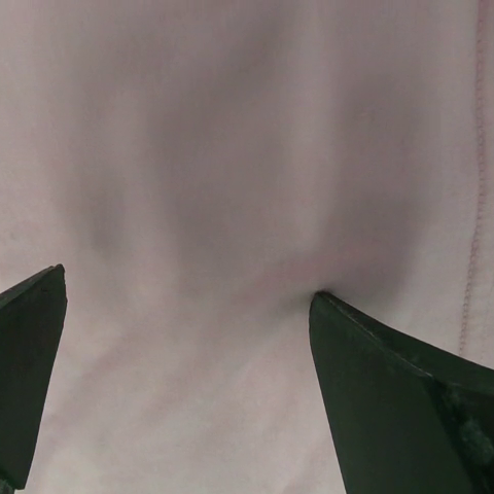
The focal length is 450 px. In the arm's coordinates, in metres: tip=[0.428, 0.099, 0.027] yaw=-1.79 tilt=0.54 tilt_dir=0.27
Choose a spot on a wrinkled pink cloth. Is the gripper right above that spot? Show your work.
Wrinkled pink cloth: pixel (244, 153)
Going straight down, the gripper lands at: (192, 280)
Error right in the image ≈ 0.017 m
Error up in the image ≈ 0.047 m
Image right, in the arm's axes = (cos(yaw), sin(yaw)) = (cos(-1.79), sin(-1.79)) = (-0.217, -0.976)
Image up, in the arm's axes = (-sin(yaw), cos(yaw)) = (0.976, -0.217)
Move = error right × image right + error up × image up = 0.017 × (-0.217, -0.976) + 0.047 × (0.976, -0.217) = (0.042, -0.027) m
New position = tip + move = (0.428, 0.099) + (0.042, -0.027) = (0.470, 0.072) m
Length of the move = √(0.042² + (-0.027)²) = 0.050 m
Lined up (within 0.02 m)? 0.050 ≥ 0.02, so no
